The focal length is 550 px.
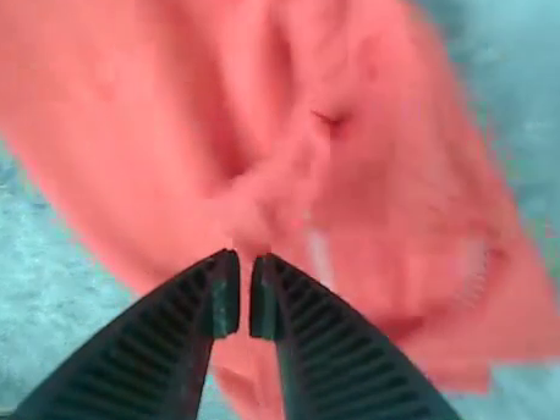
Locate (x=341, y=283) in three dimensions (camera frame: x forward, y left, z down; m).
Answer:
(0.196, -0.022, 0.026)

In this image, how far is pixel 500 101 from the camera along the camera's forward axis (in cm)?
16.7

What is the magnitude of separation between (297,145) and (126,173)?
6.1cm

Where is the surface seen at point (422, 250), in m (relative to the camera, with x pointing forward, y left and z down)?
(0.195, -0.050, 0.014)

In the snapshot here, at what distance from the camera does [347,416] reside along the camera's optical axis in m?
0.085

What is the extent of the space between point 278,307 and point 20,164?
122 millimetres

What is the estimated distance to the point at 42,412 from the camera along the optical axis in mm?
83

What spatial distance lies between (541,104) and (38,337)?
0.703 feet

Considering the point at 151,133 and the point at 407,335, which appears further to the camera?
the point at 407,335

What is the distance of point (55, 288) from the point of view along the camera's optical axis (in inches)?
8.77

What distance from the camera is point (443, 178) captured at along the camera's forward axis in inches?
7.16

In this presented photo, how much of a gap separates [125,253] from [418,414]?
0.147m

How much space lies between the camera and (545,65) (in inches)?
6.28

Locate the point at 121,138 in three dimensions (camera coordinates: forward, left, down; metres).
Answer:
(0.182, 0.052, -0.024)

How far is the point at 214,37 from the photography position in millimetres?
160

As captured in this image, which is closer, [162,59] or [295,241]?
[162,59]

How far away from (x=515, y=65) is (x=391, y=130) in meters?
0.040

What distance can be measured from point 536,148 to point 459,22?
0.166 ft

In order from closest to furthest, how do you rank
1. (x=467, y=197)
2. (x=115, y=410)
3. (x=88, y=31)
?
(x=115, y=410), (x=88, y=31), (x=467, y=197)

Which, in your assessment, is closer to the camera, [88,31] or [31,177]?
[88,31]

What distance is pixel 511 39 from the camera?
0.510 feet

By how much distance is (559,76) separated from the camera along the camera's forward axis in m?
0.161

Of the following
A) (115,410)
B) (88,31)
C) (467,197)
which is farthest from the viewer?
(467,197)
